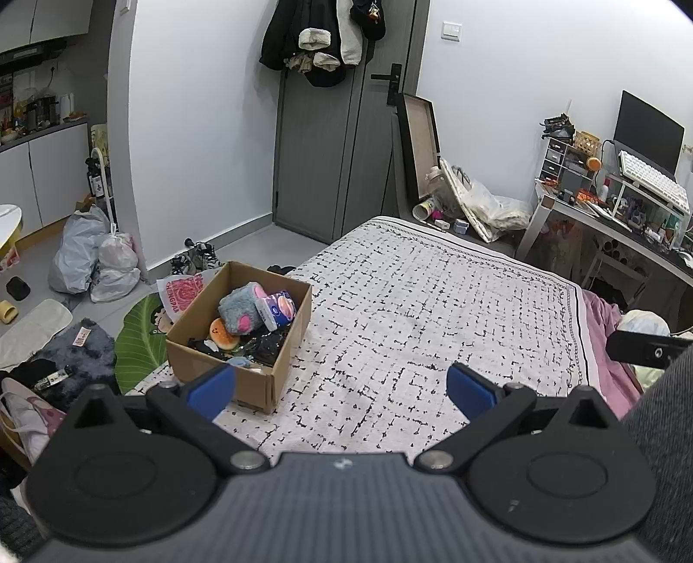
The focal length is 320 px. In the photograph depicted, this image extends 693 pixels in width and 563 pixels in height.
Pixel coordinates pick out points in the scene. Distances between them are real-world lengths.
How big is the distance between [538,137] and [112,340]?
1902mm

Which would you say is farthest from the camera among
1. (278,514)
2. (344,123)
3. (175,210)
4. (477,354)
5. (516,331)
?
(344,123)

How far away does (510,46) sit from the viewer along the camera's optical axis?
92.2cm

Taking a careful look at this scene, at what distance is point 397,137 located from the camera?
3.478ft

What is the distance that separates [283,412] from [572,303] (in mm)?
789

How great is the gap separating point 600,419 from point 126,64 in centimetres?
147.9

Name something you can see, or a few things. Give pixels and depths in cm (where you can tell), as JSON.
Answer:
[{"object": "bed", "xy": [433, 312], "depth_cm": 64.2}, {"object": "green mat", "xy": [139, 329], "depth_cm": 109.0}, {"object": "grey door", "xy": [342, 143], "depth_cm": 156.1}, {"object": "orange round toy", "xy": [223, 332], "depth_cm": 48.1}, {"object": "desk", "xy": [615, 225], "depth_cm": 73.4}, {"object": "brown cardboard box", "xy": [286, 364]}]

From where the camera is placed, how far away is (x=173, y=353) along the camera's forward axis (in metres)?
0.379

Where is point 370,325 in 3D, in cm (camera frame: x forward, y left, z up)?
(59.5, -5.1, -6.8)

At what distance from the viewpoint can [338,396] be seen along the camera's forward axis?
461 mm

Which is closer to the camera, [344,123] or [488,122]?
[488,122]

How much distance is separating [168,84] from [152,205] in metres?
0.543

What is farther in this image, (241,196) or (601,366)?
(241,196)

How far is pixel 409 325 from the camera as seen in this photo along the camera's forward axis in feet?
1.970

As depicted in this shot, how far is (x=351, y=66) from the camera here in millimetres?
1296

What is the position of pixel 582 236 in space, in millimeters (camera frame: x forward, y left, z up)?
(1019, -958, 211)

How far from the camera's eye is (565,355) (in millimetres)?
543

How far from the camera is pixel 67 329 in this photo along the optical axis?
98.4 cm
